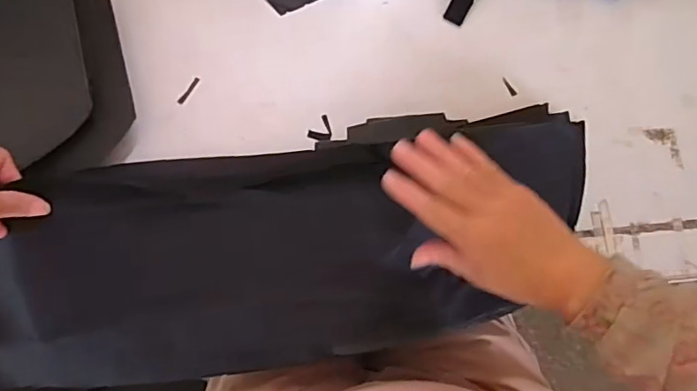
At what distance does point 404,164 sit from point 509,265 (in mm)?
111

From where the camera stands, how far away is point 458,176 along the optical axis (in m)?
0.409

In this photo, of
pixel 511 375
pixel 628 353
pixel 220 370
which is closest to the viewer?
pixel 628 353

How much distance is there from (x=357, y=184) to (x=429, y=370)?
0.697ft

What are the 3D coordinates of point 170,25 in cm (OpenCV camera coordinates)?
(-17.3, -16.6, 51.5)

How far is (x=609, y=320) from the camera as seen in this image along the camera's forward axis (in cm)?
36.3

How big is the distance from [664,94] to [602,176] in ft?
0.353

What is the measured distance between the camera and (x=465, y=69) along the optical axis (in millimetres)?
526

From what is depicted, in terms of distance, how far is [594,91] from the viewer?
20.47 inches

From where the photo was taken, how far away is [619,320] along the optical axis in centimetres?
36.0

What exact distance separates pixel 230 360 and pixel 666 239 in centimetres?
43.0

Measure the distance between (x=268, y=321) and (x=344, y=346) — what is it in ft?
0.239

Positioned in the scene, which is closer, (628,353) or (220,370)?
(628,353)

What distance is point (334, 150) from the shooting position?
47.9cm

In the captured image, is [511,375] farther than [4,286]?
Yes

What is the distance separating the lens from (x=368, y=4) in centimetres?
52.7

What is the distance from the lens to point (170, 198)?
488mm

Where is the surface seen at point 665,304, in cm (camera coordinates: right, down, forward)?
(21.2, 7.3, 34.9)

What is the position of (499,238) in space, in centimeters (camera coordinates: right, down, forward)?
(11.3, 3.2, 39.3)

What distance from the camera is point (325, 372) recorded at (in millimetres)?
540

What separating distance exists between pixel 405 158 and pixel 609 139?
23.7 cm

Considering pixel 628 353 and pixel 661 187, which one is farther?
pixel 661 187

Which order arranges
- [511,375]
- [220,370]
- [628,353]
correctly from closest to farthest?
[628,353]
[220,370]
[511,375]
